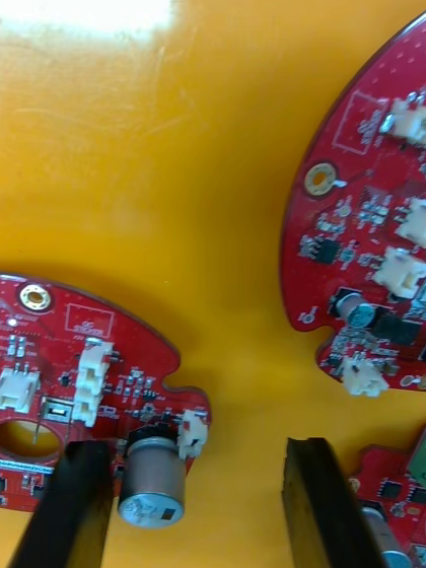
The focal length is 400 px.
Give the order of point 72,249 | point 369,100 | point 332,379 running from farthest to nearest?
1. point 332,379
2. point 72,249
3. point 369,100

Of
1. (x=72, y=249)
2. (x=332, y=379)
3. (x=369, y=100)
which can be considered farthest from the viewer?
(x=332, y=379)

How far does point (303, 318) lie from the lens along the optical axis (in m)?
0.090

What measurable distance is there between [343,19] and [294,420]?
0.102m

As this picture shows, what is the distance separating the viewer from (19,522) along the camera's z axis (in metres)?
0.131

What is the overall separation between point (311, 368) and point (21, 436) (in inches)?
3.33

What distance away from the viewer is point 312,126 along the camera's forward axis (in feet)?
0.277

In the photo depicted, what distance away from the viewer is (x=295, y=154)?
3.42 inches

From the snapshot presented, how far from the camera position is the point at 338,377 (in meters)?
0.100

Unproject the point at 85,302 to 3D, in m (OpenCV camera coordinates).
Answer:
(-0.029, 0.004, 0.090)

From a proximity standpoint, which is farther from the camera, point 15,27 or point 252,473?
point 252,473

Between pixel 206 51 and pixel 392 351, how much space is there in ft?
0.267

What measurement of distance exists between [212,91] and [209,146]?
0.036 ft

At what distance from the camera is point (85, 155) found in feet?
0.273

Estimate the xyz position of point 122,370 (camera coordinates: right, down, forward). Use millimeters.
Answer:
(-23, 22, 101)

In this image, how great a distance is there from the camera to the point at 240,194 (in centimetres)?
9.0

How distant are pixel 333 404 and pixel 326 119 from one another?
0.082 m

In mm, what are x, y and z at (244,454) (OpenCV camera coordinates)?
(10, 52, 125)

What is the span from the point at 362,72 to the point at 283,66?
18 mm

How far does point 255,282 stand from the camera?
99 mm

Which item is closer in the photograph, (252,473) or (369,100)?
(369,100)

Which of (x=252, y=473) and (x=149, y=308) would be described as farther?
(x=252, y=473)

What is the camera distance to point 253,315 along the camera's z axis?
103 millimetres
